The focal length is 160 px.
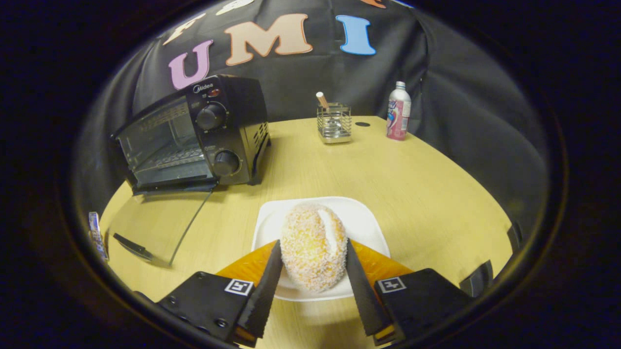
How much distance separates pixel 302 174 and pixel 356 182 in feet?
0.318

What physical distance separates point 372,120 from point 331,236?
2.031 feet

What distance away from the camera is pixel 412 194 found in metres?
0.221

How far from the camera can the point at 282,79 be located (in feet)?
1.756

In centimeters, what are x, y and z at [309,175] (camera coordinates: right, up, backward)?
(-0.2, -0.2, -28.7)

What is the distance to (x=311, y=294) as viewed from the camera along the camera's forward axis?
10.4 cm

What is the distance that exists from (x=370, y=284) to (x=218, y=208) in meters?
0.235

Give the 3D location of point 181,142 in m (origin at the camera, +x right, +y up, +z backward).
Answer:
(-0.387, 0.115, -0.356)

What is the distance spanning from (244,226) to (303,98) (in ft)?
1.991

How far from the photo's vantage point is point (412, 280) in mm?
53

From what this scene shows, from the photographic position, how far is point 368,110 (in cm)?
64.2

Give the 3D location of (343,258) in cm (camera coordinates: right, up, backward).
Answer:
(2.5, -7.4, -10.7)

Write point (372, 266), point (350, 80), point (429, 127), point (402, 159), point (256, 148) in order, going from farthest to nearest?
point (429, 127) > point (350, 80) > point (402, 159) > point (256, 148) > point (372, 266)

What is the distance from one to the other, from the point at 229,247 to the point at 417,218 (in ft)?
0.832

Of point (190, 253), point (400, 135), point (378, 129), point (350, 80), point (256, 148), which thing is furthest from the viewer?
point (350, 80)

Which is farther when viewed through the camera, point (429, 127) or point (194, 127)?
point (429, 127)

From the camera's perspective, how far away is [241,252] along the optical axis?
0.159m

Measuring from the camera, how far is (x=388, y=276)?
0.068 metres

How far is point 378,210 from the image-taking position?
20.4cm

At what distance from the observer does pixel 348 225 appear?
18.0 cm

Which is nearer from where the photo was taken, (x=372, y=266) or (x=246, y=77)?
(x=372, y=266)

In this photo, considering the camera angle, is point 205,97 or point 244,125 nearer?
point 205,97

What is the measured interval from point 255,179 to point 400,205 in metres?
0.234
